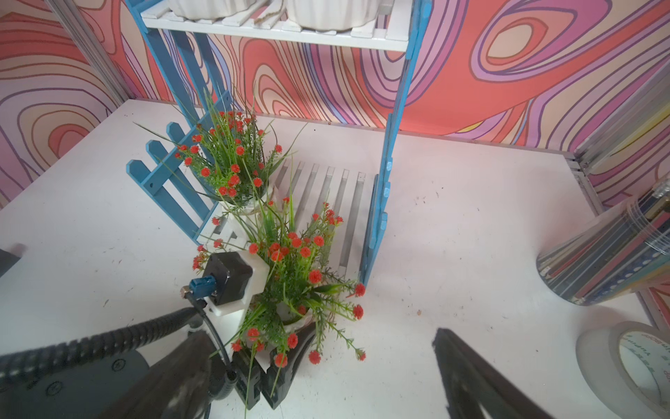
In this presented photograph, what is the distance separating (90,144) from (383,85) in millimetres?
683

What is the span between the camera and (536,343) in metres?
0.323

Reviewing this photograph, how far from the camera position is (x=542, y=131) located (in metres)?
0.528

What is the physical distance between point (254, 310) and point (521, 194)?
0.531 meters

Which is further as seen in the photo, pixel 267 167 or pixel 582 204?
pixel 582 204

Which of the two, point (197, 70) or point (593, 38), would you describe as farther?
point (593, 38)

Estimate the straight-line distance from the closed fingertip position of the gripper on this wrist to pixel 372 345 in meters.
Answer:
0.266

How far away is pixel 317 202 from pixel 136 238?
32.1cm

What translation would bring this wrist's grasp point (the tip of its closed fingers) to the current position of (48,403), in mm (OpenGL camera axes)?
(-145, -44, -26)

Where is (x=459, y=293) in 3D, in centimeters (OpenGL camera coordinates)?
(20.4, -12.1, -36.1)

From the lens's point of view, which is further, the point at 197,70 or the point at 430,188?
the point at 430,188

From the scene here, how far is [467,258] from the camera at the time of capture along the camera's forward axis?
393 mm

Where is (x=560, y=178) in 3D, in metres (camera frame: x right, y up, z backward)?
(0.488, 0.059, -0.488)

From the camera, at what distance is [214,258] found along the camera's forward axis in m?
0.201

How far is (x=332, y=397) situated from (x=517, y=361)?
0.250 metres

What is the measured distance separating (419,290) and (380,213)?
17.7cm

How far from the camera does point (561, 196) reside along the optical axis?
1.514 feet

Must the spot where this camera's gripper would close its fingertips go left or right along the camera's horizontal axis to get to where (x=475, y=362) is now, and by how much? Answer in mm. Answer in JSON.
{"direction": "right", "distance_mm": 47}

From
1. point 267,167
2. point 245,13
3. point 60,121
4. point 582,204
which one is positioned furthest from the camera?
point 60,121

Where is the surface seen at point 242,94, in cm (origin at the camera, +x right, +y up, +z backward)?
(-22.3, 28.1, -62.0)

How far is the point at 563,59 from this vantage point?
0.429 meters

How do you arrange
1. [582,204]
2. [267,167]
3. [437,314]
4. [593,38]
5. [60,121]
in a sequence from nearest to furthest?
[267,167] < [437,314] < [593,38] < [582,204] < [60,121]

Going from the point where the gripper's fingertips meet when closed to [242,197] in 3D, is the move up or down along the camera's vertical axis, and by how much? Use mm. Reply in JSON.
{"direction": "up", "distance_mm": 64}

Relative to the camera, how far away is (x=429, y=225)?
428 millimetres

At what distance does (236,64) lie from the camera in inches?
22.35

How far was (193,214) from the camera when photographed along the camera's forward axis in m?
0.436
